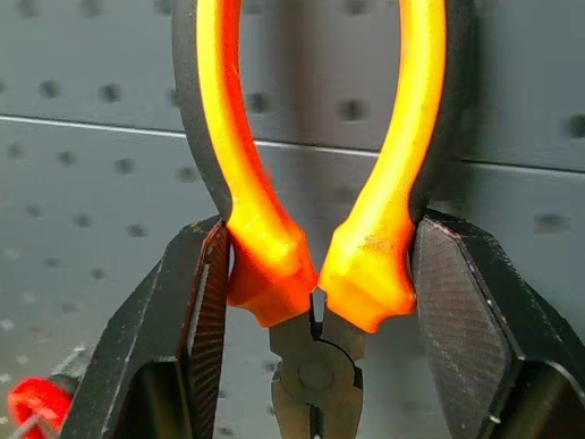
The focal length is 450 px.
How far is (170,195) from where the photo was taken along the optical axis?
146 millimetres

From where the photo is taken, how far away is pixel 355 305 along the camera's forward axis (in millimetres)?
93

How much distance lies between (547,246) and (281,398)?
0.255 feet

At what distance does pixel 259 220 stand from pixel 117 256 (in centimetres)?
10.3

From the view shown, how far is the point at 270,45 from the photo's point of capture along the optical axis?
11.2 centimetres

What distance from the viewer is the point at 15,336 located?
0.734 feet

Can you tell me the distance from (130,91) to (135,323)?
0.293 ft

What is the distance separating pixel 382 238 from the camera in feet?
0.283

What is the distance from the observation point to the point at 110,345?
2.52 inches

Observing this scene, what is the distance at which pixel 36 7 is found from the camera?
0.128 metres

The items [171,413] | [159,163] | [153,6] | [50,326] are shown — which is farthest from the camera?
[50,326]

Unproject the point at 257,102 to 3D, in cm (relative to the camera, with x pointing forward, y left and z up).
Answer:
(12.0, 0.9, 3.2)

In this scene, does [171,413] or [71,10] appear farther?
[71,10]

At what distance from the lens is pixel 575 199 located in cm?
10.8

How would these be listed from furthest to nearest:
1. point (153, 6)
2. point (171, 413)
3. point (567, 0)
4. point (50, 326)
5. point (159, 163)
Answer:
1. point (50, 326)
2. point (159, 163)
3. point (153, 6)
4. point (567, 0)
5. point (171, 413)

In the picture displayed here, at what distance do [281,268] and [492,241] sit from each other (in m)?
0.039

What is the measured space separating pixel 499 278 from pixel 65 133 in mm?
140

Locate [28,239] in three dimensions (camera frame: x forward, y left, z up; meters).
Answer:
(0.181, 0.110, -0.009)

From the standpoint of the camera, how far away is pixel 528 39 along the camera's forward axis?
3.63 inches

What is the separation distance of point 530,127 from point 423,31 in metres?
0.043

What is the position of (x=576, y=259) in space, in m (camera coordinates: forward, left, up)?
(0.116, -0.074, -0.010)

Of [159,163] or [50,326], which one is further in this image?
[50,326]

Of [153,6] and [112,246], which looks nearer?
[153,6]
